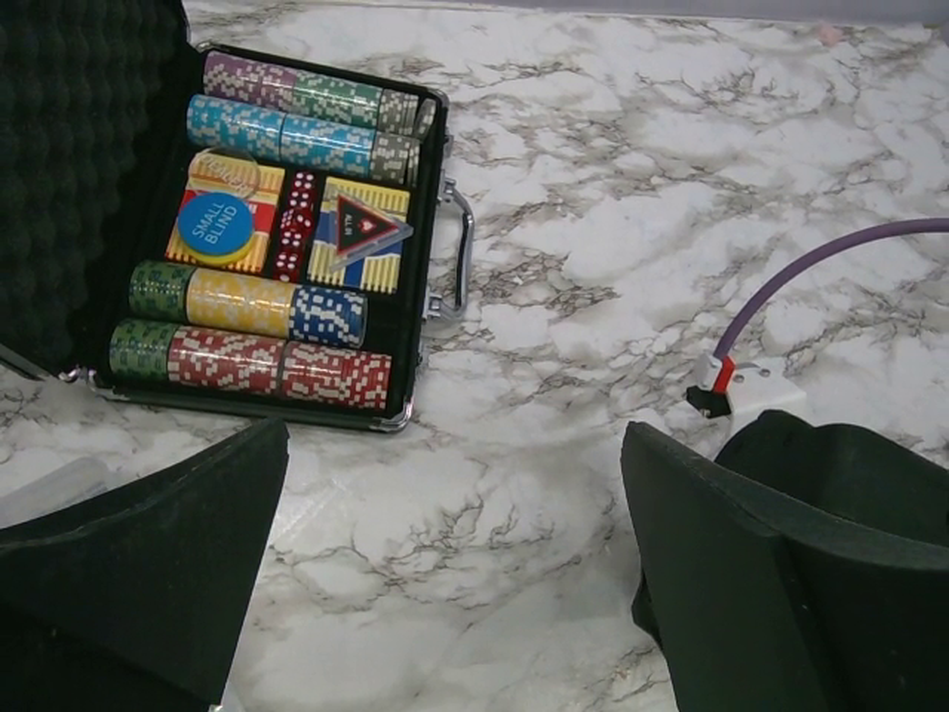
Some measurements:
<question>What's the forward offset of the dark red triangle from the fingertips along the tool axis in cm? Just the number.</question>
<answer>27.7</answer>
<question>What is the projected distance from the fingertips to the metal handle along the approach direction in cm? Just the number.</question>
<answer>22.9</answer>
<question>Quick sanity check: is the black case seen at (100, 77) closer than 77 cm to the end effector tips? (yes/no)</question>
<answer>yes</answer>
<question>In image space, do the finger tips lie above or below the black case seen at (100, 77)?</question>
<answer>below</answer>
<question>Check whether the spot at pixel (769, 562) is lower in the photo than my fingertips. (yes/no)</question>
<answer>yes</answer>
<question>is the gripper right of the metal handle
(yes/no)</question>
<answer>yes</answer>
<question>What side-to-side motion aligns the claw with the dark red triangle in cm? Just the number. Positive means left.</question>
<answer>+8.2</answer>
